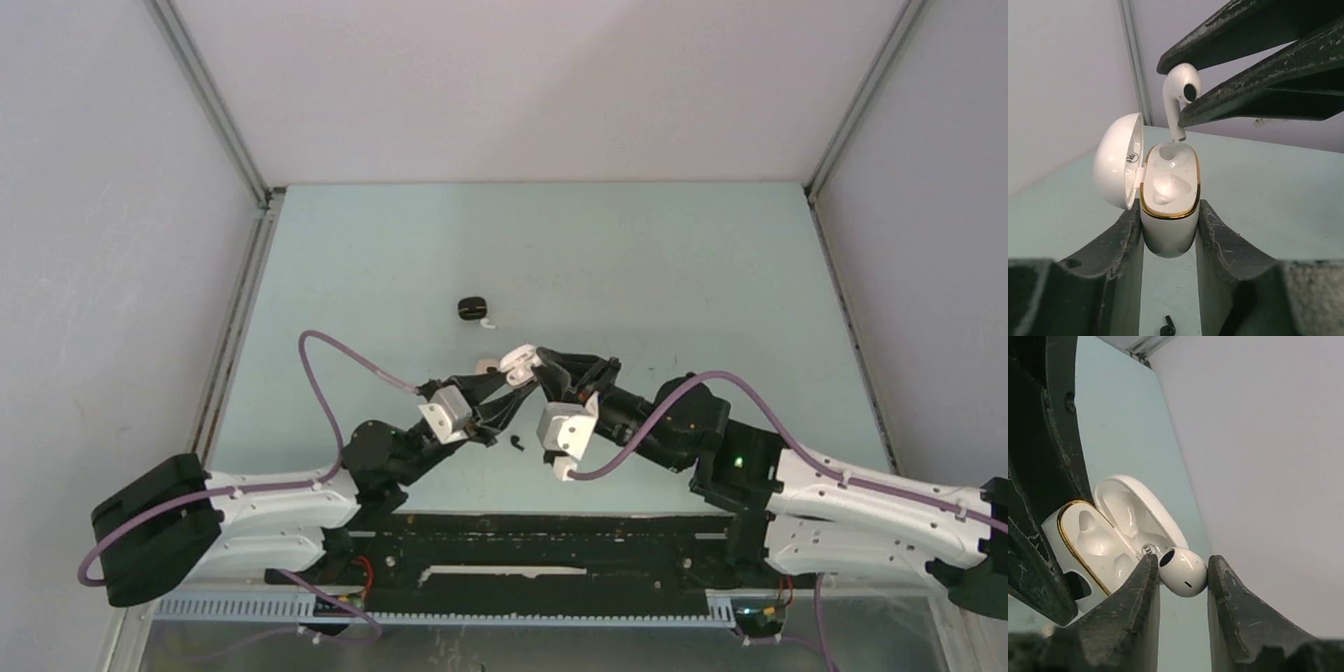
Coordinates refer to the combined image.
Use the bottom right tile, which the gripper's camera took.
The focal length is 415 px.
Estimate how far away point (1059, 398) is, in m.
0.15
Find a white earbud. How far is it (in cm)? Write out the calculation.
Position in the image: (1183, 572)
Edge pixels: (1164, 553), (1202, 590)
Size in pixels = sqrt((1202 - 1164)^2 + (590 - 553)^2) = 53 px
Real size: about 1.7 cm
Distance from the camera = focal length * real size / size in pixels = 415 * 1.7 / 53 = 13.3 cm
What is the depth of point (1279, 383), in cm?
77.6
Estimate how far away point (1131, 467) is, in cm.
70.2
